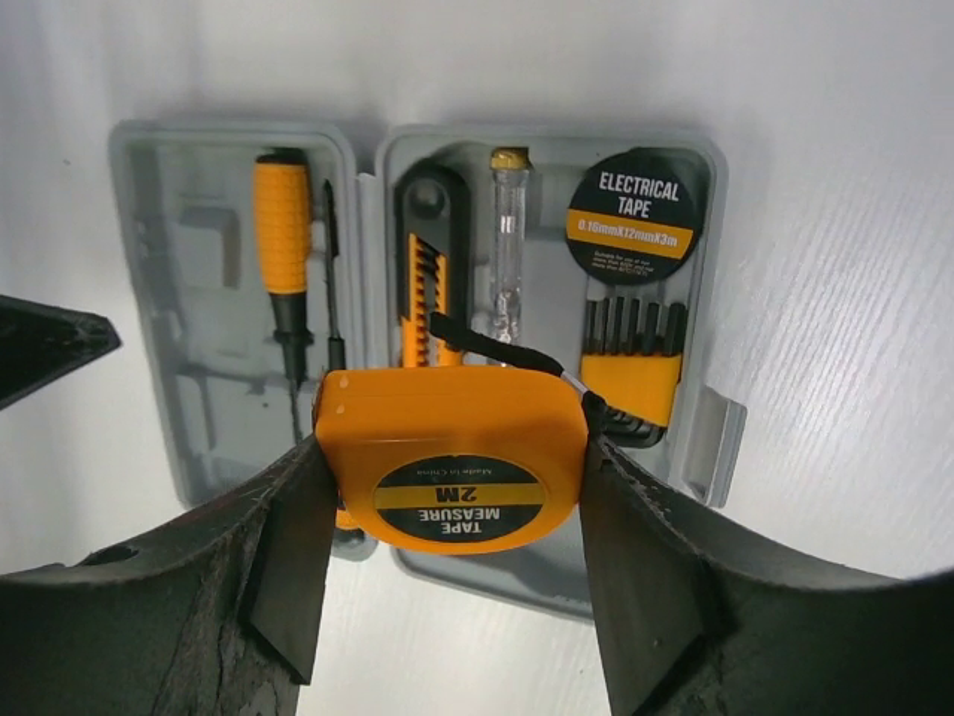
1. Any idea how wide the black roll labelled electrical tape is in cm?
4.4
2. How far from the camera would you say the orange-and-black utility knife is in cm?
21.4
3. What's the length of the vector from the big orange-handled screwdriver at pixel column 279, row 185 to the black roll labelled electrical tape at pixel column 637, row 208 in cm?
13.7
